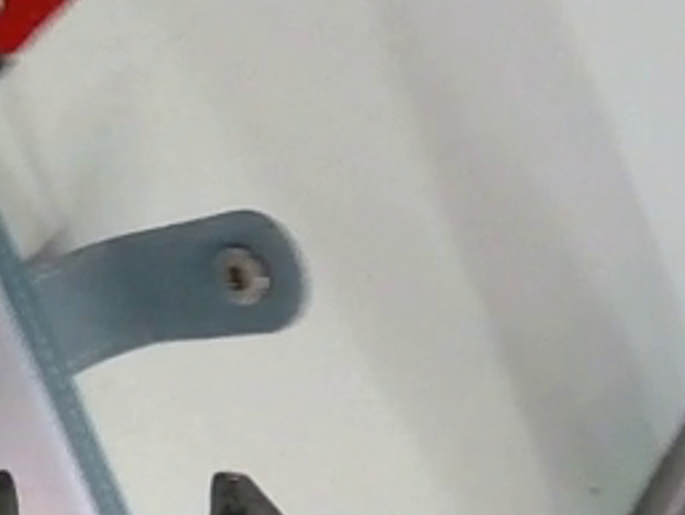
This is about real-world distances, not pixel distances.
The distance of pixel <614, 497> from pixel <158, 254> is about 7.8 in.
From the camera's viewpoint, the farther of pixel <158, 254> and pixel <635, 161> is pixel <635, 161>.
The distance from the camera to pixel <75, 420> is 7.4 in.
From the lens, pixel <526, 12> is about 13.7 in away.
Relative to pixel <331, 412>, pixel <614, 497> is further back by 3.6 in.
